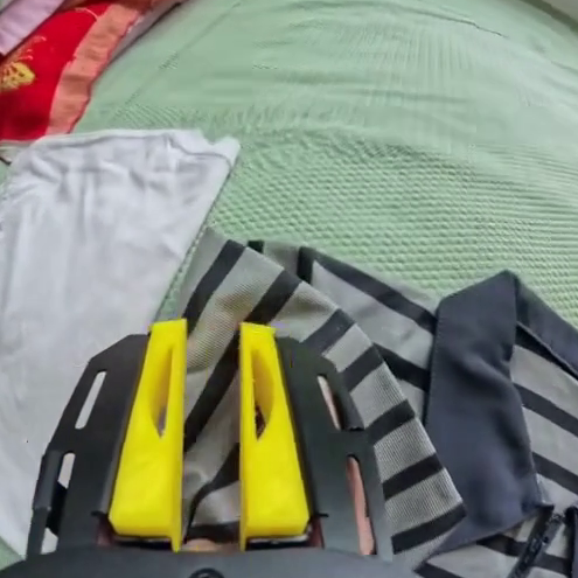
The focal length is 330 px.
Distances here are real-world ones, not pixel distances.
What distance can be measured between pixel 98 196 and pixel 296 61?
0.294 metres

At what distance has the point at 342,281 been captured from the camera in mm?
219

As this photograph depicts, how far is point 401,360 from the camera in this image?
0.659 feet

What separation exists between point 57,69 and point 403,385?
57.2cm

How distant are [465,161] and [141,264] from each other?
301mm

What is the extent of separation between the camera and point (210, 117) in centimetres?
32.2

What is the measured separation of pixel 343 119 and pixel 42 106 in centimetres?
39.8

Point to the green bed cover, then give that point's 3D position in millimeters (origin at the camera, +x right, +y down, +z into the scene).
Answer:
(413, 85), at (153, -235, 338)

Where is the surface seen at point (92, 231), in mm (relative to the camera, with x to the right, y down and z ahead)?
(-170, -56, 253)

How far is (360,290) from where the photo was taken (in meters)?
0.218

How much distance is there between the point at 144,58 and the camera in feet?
1.372

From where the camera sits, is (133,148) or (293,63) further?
(293,63)

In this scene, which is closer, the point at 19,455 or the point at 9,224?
the point at 19,455

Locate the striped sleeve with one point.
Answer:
(262, 296)

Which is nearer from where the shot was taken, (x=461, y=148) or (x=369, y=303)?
(x=369, y=303)

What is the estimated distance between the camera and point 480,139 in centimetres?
29.8

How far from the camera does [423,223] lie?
0.252 metres

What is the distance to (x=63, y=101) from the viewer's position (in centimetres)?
35.2

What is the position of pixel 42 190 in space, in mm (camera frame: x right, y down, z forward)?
(-259, -118, 282)
